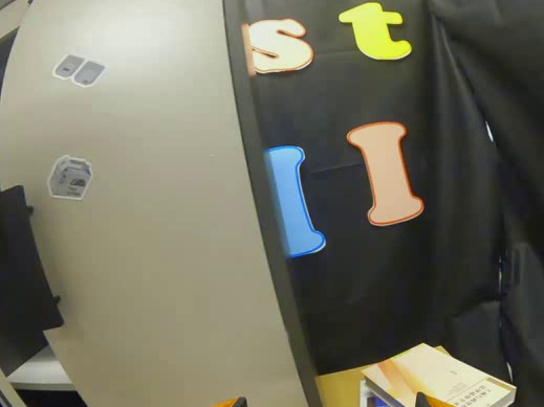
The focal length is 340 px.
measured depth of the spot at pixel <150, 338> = 28.2 cm
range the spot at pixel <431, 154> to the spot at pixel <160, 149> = 79.6 cm
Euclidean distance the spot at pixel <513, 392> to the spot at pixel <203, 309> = 52.8 cm
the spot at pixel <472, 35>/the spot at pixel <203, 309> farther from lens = the spot at pixel <472, 35>
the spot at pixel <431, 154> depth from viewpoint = 86.5 cm
